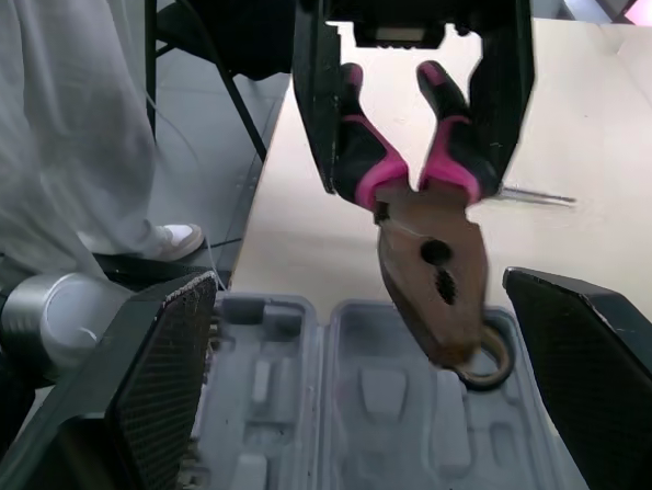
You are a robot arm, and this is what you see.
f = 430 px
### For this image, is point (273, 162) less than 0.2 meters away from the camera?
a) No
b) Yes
a

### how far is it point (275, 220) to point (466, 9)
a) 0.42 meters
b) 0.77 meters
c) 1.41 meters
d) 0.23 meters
d

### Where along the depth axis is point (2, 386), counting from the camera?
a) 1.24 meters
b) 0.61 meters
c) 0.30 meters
c

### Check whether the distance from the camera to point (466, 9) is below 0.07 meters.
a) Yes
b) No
b

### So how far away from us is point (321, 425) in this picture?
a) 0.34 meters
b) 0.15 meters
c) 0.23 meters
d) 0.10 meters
c

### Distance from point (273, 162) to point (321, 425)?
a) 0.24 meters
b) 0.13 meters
a

